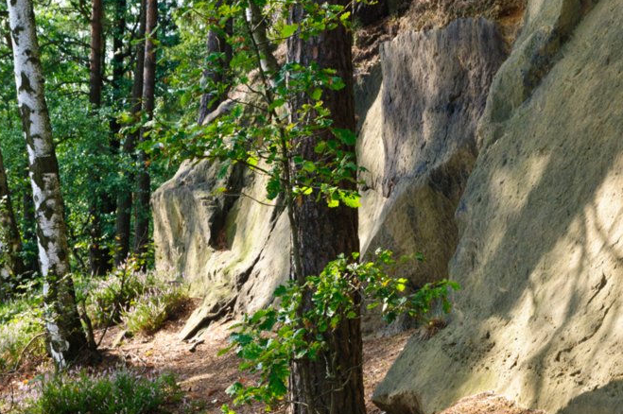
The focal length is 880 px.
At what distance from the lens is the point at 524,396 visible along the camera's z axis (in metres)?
5.68

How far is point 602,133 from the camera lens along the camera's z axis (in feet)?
20.9

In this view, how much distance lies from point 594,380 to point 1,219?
39.8 ft

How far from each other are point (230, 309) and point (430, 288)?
7.36 metres

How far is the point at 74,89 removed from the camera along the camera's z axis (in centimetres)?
3135

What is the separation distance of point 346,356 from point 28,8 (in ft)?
20.9

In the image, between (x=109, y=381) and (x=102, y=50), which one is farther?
(x=102, y=50)

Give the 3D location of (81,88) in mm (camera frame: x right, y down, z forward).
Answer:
(-7994, -4130, 31684)

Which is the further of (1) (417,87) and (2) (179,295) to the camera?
(2) (179,295)

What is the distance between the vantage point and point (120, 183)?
22.4 m

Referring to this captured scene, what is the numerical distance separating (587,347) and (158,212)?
11.7 meters

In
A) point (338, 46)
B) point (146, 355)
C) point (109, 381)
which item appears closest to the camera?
point (338, 46)

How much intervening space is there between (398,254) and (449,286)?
3285mm

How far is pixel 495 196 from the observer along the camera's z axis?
23.9ft

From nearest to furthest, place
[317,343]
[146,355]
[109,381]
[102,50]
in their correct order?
[317,343] < [109,381] < [146,355] < [102,50]

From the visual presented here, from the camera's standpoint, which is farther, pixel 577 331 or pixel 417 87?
pixel 417 87

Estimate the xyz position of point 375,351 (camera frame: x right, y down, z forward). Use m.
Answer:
(0.66, 1.47, 8.94)

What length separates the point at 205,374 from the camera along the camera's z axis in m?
10.4

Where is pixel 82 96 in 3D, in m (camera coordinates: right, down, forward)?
(-7.04, -3.39, 28.02)

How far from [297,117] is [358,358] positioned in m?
1.69

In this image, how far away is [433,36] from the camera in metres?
9.53

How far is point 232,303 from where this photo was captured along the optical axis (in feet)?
40.8

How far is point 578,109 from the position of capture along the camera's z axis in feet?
22.4
